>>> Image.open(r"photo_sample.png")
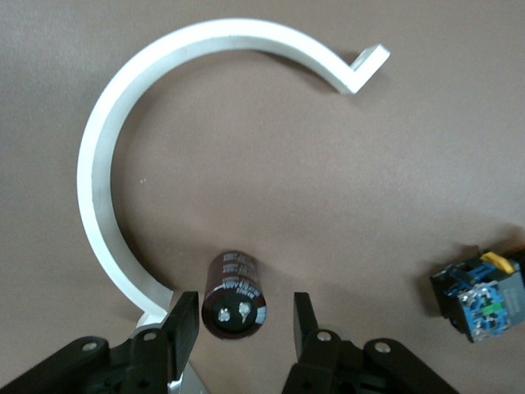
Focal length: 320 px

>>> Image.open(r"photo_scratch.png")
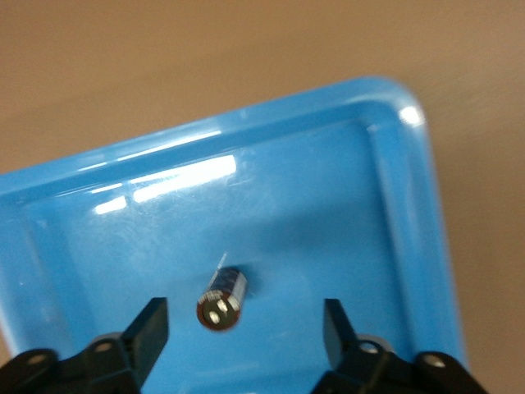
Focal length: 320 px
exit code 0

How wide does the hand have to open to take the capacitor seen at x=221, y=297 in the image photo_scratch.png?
I'd estimate 2.7 cm.
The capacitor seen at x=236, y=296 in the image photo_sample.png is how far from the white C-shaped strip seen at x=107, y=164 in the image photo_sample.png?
roughly 9.0 cm
